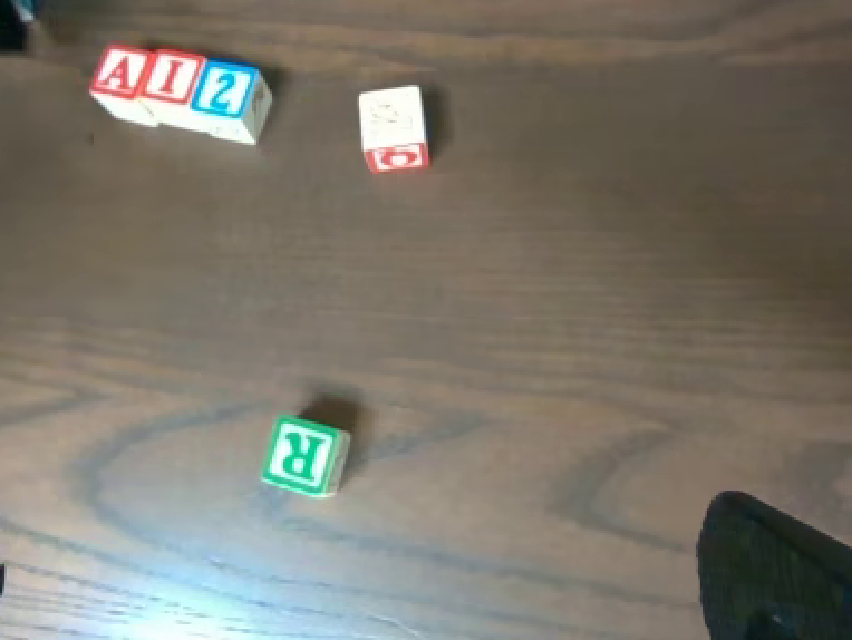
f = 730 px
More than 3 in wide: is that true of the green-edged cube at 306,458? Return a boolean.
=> false
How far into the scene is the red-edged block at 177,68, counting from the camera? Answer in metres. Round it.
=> 0.38
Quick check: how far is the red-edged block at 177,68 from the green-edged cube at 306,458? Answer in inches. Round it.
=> 8
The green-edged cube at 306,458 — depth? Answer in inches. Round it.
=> 12
